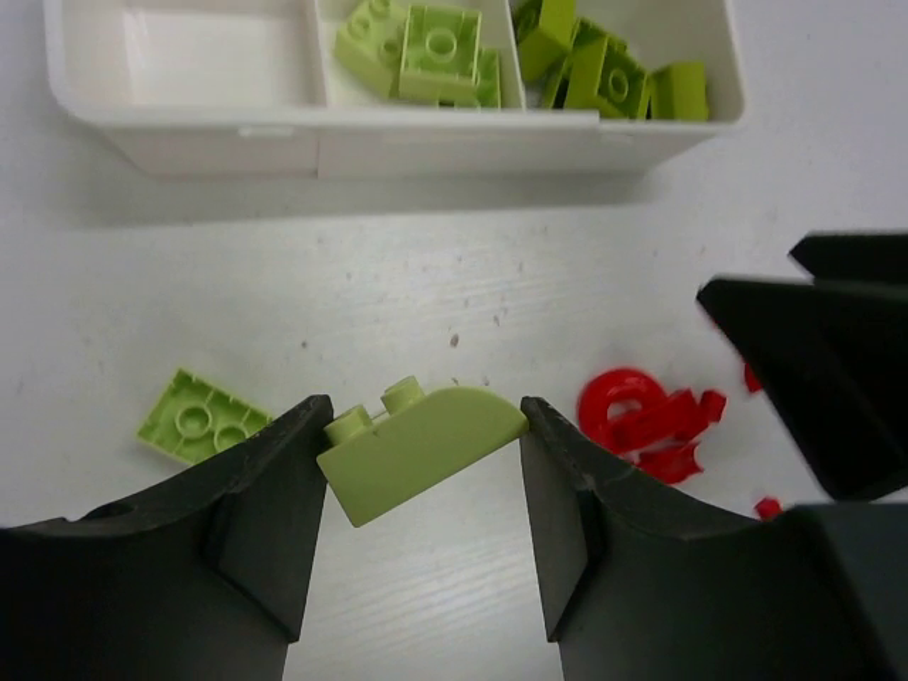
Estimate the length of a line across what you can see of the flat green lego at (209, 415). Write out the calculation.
Real size ~ 3.1 cm
Endpoints: (185, 461), (224, 388)
Size in the image = sqrt((224 - 185)**2 + (461 - 388)**2) = 83 px
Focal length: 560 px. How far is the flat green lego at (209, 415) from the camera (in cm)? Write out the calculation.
Depth = focal length * real size / size in the image = 560 * 3.1 / 83 = 20.9 cm
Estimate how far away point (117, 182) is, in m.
0.234
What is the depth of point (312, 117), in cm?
19.8
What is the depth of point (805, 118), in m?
0.356
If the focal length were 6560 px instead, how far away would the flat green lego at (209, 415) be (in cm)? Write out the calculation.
Depth = focal length * real size / size in the image = 6560 * 3.1 / 83 = 245.0 cm
